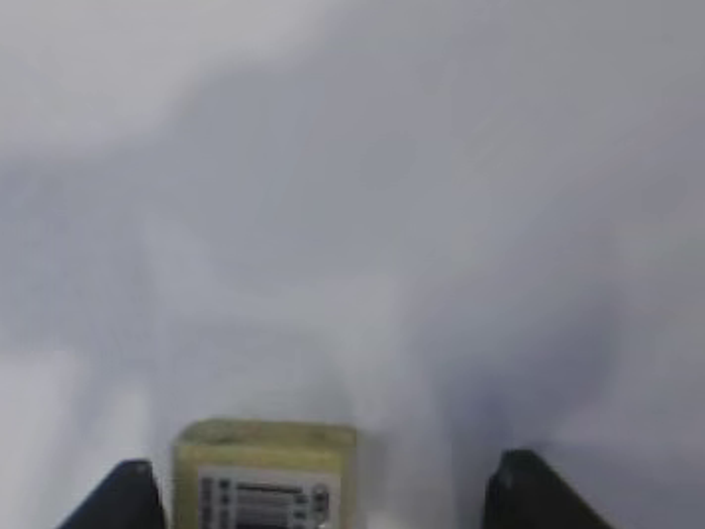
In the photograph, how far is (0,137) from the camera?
0.420ft

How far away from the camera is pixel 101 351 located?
0.418 ft

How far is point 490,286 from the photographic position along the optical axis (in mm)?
119

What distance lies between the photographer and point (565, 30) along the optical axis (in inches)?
4.55

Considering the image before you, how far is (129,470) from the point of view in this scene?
0.364 feet

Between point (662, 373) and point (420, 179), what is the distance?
1.46 inches

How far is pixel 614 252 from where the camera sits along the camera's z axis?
0.382 feet

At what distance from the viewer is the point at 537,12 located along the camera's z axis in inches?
4.56

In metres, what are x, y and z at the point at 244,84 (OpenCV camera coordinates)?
(-0.014, -0.023, 0.122)

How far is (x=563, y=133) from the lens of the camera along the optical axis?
11.6 cm

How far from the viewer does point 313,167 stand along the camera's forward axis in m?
0.122

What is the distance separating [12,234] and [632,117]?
80mm

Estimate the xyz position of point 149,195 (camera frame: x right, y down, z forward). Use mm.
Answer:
(-26, -9, 125)

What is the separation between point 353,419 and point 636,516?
0.119ft

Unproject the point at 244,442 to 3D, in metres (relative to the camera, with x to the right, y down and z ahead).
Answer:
(-0.013, 0.021, 0.116)

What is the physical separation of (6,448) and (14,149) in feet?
0.132

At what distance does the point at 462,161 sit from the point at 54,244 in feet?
0.178
